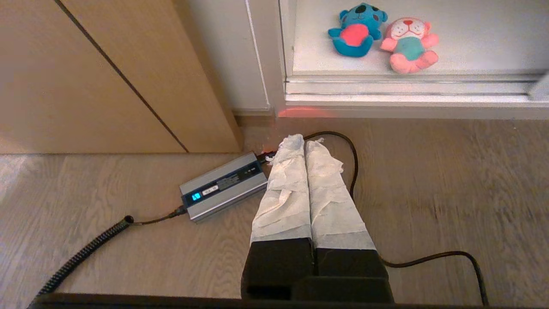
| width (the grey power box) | 104 mm |
